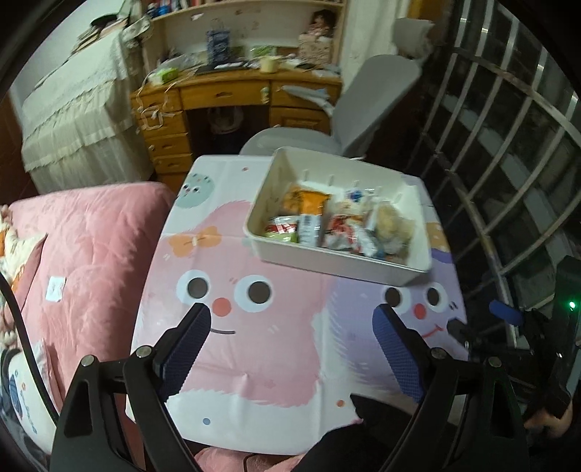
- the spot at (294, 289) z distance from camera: 39 cm.
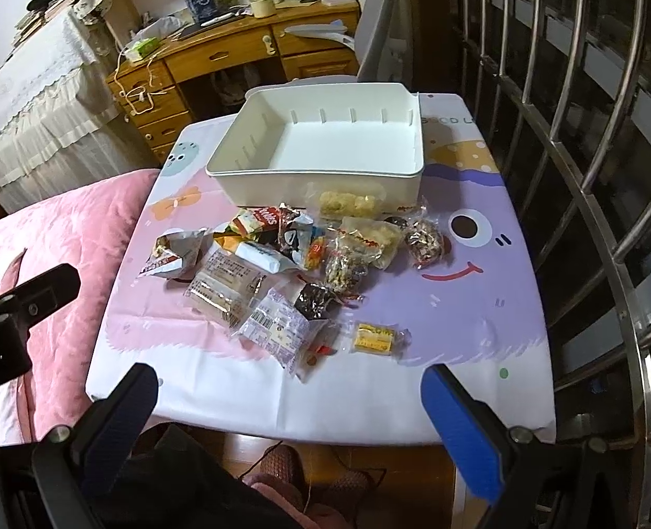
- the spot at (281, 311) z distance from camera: 36 cm.
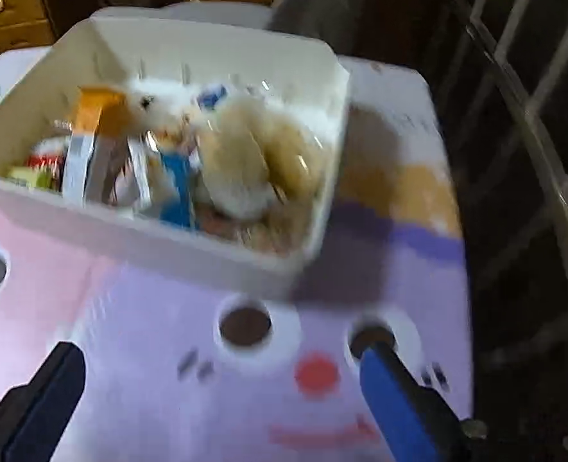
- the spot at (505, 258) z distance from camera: 43 cm.
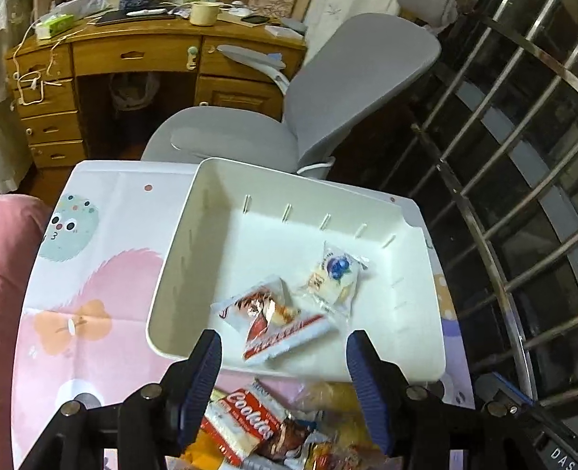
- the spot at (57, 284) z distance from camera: 28 cm.
